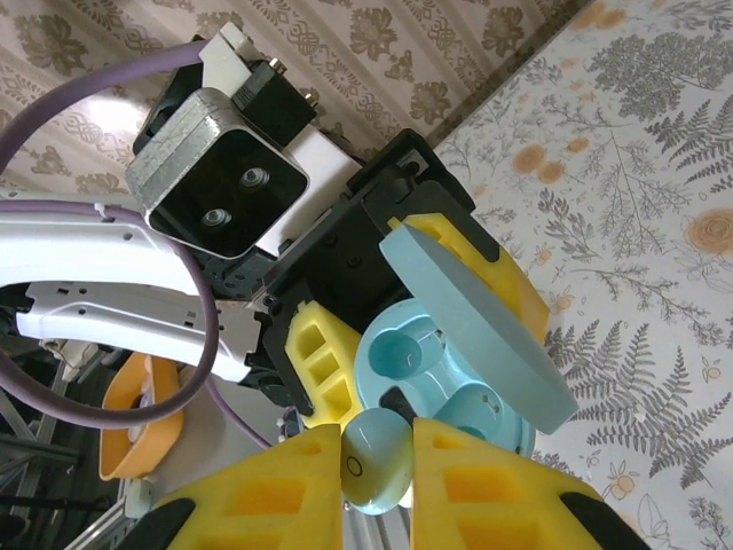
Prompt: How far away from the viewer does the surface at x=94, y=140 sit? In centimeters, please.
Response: 58.9 cm

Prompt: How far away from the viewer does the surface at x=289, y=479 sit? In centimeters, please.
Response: 7.1 cm

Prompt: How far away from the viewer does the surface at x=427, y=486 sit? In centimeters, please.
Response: 6.5 cm

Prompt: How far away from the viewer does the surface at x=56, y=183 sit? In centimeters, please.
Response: 61.0 cm

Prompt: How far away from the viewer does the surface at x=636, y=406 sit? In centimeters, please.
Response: 33.5 cm

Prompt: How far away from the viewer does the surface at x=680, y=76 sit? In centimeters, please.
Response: 43.7 cm

